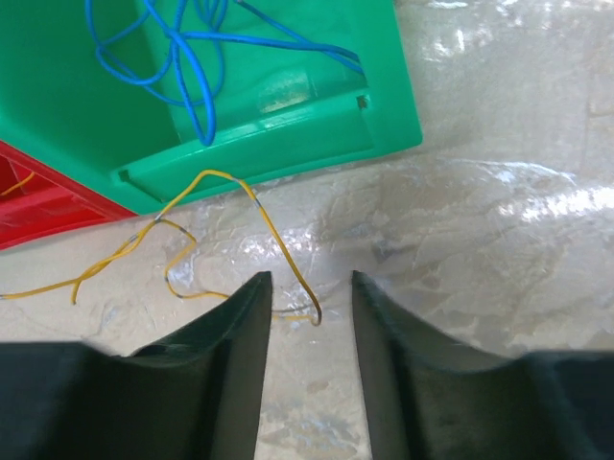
Question: Which is farther out, the point at (545, 424) or the point at (293, 294)? Answer in a sentence.
Answer: Seen from the camera, of the point at (545, 424) and the point at (293, 294) the further one is the point at (293, 294).

Question: distance from camera to the point at (401, 144) (cm)? Answer in a sentence.
Answer: The picture puts the point at (401, 144) at a depth of 11.9cm.

Question: From where this photo was taken, how far away is the point at (359, 104) (cm)? Answer in a sentence.
Answer: From the lens, the point at (359, 104) is about 10.7cm away.

Question: Is it the point at (143, 20) or the point at (492, 45) that's closer to the camera? Answer in a sentence.
Answer: Between the point at (143, 20) and the point at (492, 45), the one closer to the camera is the point at (492, 45).

Question: How far is the point at (143, 20) from the point at (401, 144) (cm)? Answer in a sentence.
Answer: Going straight from the point at (143, 20) to the point at (401, 144) covers 12.5cm.

Question: Range to the point at (251, 257) (cm)? Answer in a sentence.
Answer: Seen from the camera, the point at (251, 257) lies at a depth of 18.8cm.

